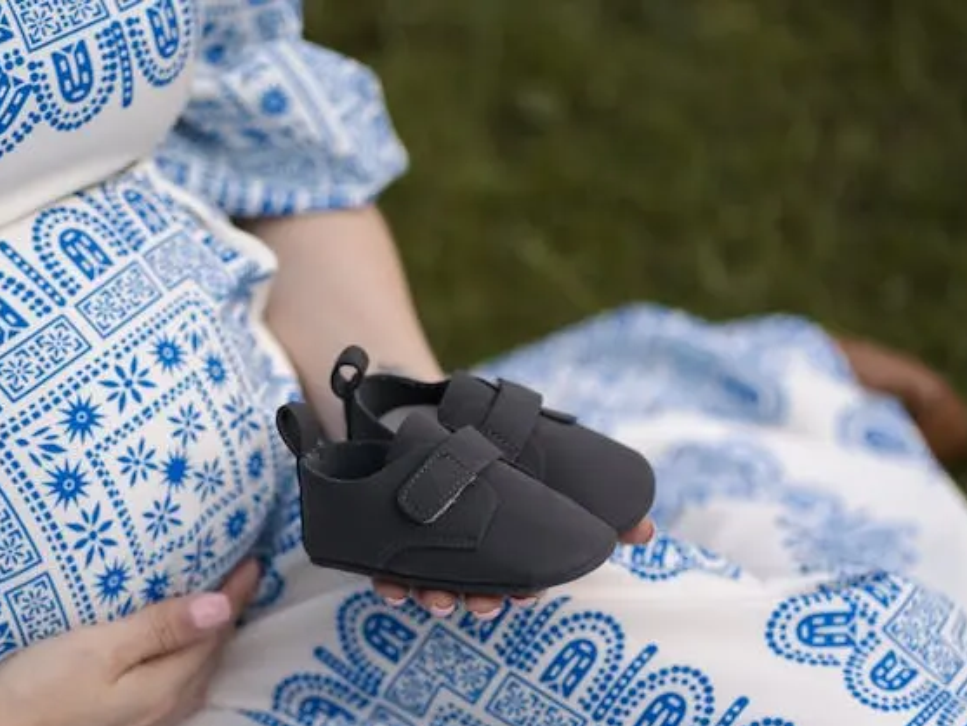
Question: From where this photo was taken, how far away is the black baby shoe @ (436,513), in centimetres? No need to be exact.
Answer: Around 89 centimetres.

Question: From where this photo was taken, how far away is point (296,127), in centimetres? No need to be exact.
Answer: Around 107 centimetres.

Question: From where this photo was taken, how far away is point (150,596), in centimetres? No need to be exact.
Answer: Around 97 centimetres.

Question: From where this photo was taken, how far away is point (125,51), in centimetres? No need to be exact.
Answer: Around 93 centimetres.

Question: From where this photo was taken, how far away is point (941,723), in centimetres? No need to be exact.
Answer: Around 93 centimetres.

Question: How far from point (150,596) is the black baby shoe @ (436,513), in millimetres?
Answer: Close to 137 millimetres.

